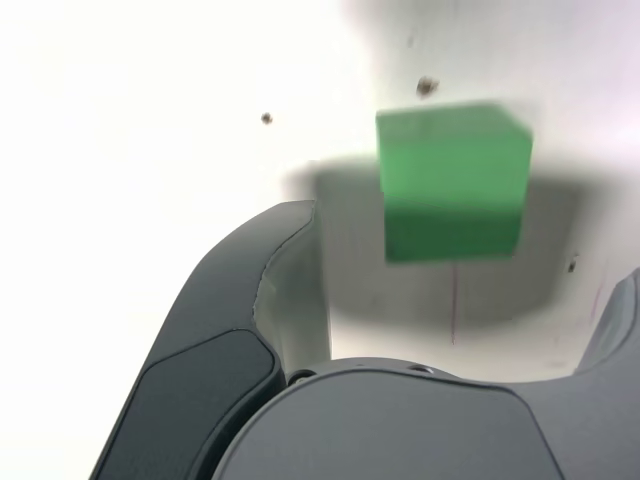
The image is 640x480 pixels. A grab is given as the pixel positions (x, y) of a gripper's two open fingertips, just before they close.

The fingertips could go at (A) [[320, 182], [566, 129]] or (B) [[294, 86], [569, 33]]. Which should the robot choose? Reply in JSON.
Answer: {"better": "A", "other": "slips"}

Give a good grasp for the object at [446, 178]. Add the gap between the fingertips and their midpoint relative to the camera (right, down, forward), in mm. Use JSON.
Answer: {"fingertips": [[323, 170], [546, 180]], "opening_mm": 78, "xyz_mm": [41, -23, 138]}

